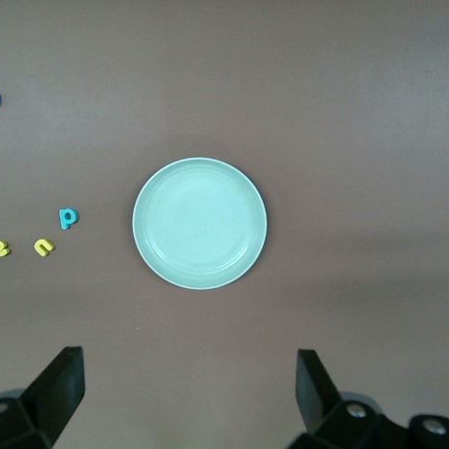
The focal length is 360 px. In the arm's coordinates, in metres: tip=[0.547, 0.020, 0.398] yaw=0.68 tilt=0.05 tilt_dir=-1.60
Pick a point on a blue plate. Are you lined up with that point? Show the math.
Blue plate: at (199, 219)
Spot straight below the gripper: (216, 225)
Offset right in the picture ≈ -0.025 m
Offset up in the picture ≈ 0.010 m
Picture right, in the arm's axes = (cos(yaw), sin(yaw)) = (cos(0.68), sin(0.68)) = (0.778, 0.629)
Picture up, in the arm's axes = (-sin(yaw), cos(yaw)) = (-0.629, 0.778)
Move = offset right × picture right + offset up × picture up = -0.025 × (0.778, 0.629) + 0.010 × (-0.629, 0.778) = (-0.026, -0.008) m
Goal = tip + move = (0.547, 0.020) + (-0.026, -0.008) = (0.521, 0.012) m
Distance to move = √((-0.026)² + (-0.008)²) = 0.027 m
Lined up (within 0.02 m)? 0.027 ≥ 0.02, so no
